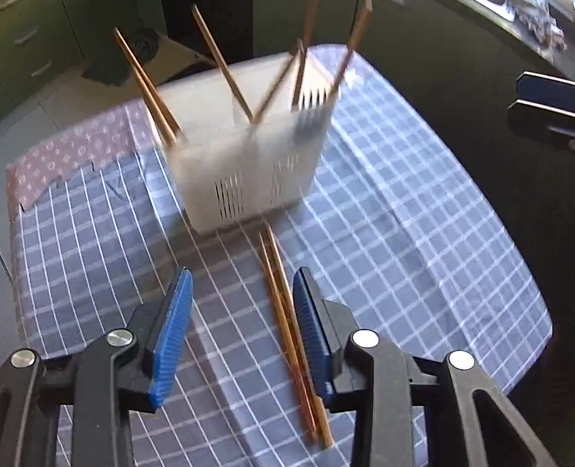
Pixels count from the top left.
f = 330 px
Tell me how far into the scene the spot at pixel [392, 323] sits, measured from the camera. 32.4 cm.
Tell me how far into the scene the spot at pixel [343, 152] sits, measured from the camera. 40.7 cm.
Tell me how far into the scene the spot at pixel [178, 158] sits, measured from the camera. 21.1 cm.
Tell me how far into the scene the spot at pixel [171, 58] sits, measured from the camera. 147.2 cm.
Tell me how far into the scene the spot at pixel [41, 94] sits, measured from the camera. 126.6 cm.
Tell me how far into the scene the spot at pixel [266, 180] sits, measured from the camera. 29.3 cm.
